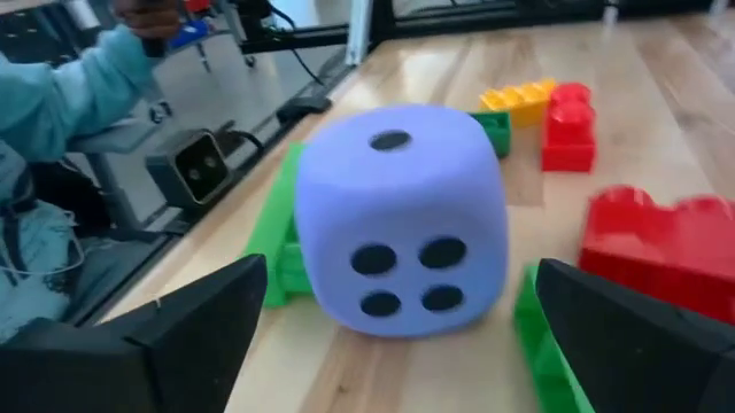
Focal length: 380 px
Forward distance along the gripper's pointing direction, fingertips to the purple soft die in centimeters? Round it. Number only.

2

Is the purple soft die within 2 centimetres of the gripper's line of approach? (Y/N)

Y

